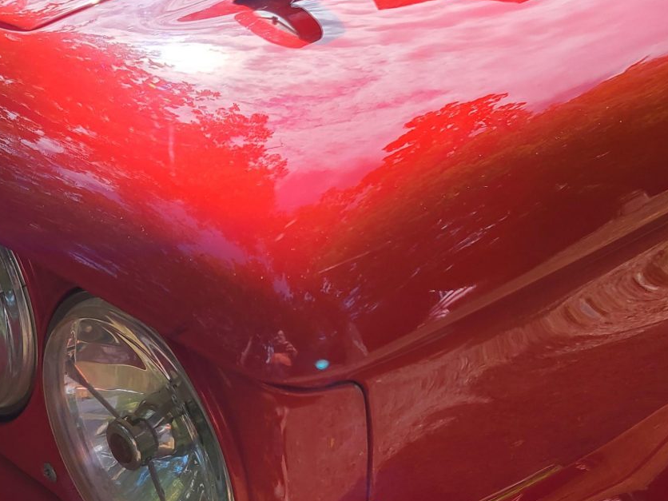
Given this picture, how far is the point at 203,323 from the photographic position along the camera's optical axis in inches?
32.2

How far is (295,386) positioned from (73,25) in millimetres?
371

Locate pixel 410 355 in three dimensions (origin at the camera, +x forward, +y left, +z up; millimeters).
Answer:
(890, -53, -73)

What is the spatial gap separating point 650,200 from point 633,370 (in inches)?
6.1

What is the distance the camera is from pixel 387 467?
91 centimetres

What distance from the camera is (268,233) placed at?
32.6 inches

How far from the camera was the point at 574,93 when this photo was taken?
0.99 meters

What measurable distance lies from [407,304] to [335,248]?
0.07m

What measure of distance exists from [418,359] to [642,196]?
25 centimetres

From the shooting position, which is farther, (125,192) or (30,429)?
(30,429)

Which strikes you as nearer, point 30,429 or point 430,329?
point 430,329

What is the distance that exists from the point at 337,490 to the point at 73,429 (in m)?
0.24

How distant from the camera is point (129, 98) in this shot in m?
0.91

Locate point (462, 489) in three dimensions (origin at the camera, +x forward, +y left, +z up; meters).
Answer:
(0.97, -0.10, -0.18)

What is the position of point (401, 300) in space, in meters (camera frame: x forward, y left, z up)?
(0.86, -0.04, -0.03)

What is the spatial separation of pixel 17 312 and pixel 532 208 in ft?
1.45

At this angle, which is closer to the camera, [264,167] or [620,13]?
[264,167]

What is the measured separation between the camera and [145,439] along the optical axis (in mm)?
930

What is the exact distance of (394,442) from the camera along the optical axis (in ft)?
2.97

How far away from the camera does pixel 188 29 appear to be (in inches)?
39.4

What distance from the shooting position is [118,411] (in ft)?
3.14
